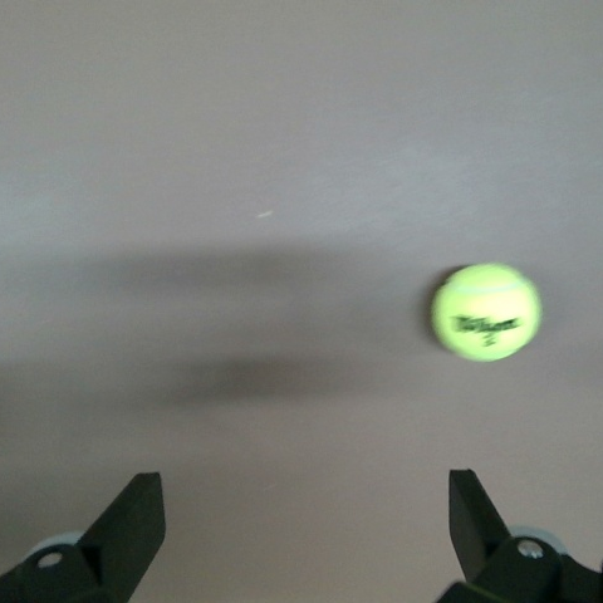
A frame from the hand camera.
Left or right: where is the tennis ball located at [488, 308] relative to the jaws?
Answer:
Right.
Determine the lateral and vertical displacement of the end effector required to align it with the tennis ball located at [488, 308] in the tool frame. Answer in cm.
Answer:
10.9 centimetres to the right, 3.9 centimetres up.
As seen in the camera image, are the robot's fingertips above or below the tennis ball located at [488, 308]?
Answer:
Below.
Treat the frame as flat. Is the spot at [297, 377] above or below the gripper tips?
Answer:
Above.
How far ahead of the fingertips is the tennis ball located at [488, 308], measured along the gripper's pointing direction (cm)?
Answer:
15.5 centimetres.
